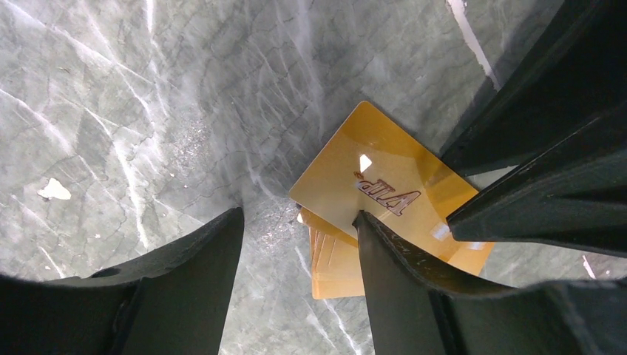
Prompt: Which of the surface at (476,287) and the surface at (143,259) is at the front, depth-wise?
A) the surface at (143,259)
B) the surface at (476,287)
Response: B

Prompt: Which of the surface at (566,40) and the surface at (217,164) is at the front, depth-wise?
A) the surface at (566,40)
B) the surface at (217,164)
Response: A

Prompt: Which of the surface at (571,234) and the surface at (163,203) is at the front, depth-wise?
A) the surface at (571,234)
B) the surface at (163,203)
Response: A

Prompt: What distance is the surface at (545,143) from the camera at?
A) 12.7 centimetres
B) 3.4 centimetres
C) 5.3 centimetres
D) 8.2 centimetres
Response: A

